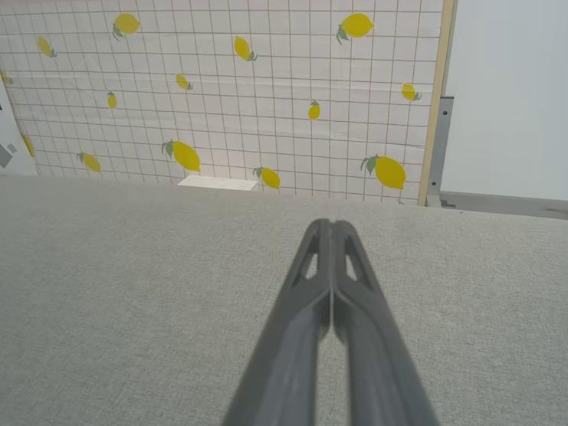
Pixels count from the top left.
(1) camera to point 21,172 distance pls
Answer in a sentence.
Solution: In this image, the depth of point 21,172 is roughly 134.0 centimetres.
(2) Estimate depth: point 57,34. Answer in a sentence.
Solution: The camera depth at point 57,34 is 104.5 centimetres.
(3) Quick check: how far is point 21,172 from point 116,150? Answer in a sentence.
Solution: The actual distance between point 21,172 and point 116,150 is close to 41.8 centimetres.
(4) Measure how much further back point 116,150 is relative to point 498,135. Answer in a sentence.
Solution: Along the optical axis, point 116,150 is offset behind point 498,135 by 22.1 centimetres.
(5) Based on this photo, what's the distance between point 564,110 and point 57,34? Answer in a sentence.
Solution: The segment joining point 564,110 and point 57,34 has a length of 134.8 centimetres.
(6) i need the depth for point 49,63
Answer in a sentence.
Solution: The photo places point 49,63 at a depth of 109.8 centimetres.
